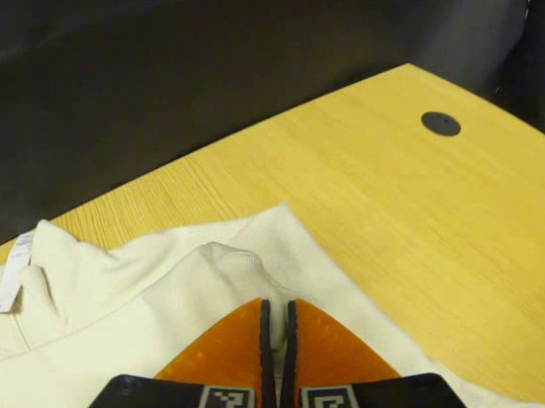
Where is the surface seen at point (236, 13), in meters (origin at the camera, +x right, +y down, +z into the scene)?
(-0.034, -0.189, 0.229)

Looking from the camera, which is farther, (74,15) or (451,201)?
(451,201)

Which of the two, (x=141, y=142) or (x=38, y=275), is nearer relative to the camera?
(x=38, y=275)

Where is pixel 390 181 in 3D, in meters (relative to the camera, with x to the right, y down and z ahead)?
(0.104, -0.021, 0.265)

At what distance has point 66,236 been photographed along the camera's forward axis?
0.762 feet

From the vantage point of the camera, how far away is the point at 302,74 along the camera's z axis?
0.33 m

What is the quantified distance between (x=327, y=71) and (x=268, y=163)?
6.51 inches

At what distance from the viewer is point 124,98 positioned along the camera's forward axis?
9.02 inches

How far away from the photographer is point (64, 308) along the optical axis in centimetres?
19.1

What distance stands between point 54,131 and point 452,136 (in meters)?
0.40

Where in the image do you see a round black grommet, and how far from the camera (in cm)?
(441, 123), 32.0 cm

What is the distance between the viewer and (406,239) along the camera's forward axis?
23.1 centimetres

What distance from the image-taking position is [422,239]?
0.23m

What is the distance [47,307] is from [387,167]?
0.32m

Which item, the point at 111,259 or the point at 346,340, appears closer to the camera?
the point at 346,340

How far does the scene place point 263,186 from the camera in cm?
26.8

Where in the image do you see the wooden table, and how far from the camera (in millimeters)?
[473,246], 224 millimeters

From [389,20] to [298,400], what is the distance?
0.45 meters

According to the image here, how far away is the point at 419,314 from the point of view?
0.635ft

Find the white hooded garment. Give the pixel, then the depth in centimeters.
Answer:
(118, 326), 16.8 centimeters
